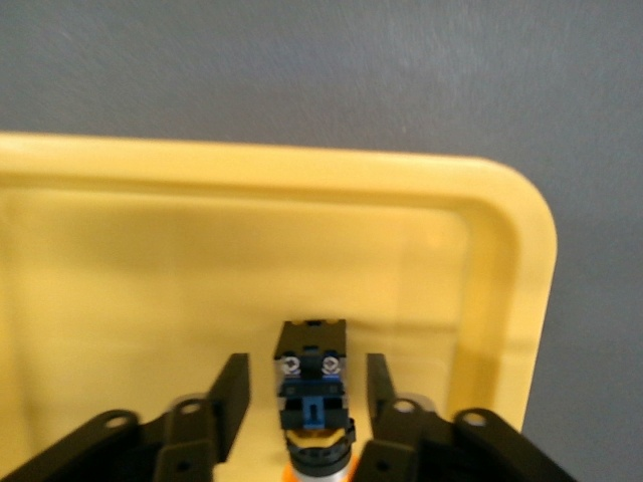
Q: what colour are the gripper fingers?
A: black
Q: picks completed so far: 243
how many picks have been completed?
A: 243 picks have been completed so far.
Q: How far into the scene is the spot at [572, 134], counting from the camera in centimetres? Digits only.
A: 16.8
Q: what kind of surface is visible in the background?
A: It's a plain, smooth grey surface.
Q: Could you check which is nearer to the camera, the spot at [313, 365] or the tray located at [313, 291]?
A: spot at [313, 365]
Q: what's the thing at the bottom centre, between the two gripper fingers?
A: a small, mostly black toy-brick build
